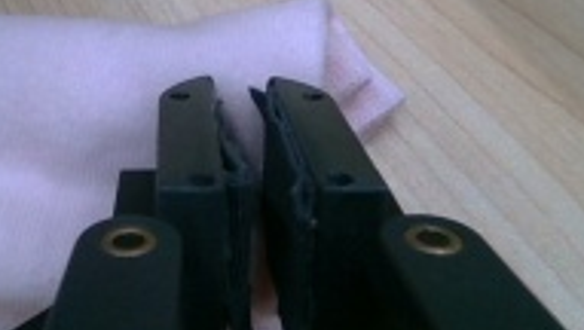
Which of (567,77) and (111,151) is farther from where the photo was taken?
(567,77)

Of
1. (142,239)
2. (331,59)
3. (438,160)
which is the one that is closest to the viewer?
(142,239)

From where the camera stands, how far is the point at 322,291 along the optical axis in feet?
0.246

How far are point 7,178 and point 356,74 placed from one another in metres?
0.067

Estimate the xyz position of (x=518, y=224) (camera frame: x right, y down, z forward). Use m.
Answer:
(0.042, 0.011, 0.136)

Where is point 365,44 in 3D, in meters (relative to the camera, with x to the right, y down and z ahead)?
(0.016, -0.026, 0.147)

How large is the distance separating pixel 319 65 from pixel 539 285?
0.208 feet

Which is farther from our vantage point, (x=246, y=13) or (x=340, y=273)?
(x=246, y=13)

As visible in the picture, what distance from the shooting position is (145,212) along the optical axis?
7.2 centimetres

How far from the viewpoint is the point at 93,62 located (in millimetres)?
90

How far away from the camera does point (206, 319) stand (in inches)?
2.79

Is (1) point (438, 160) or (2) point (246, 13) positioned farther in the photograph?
(1) point (438, 160)

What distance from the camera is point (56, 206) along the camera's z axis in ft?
0.289

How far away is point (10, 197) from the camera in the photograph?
8.7cm

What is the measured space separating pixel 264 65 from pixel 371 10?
0.063 meters

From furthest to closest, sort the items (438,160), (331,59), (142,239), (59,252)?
(438,160)
(331,59)
(59,252)
(142,239)

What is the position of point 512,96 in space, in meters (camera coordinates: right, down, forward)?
(0.046, -0.015, 0.149)

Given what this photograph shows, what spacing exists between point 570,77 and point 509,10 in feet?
0.065

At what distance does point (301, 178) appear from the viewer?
0.076 meters

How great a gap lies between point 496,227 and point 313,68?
57 millimetres

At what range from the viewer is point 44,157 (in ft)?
0.289

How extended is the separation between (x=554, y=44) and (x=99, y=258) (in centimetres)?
12.7

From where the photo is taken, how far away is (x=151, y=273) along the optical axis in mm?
61
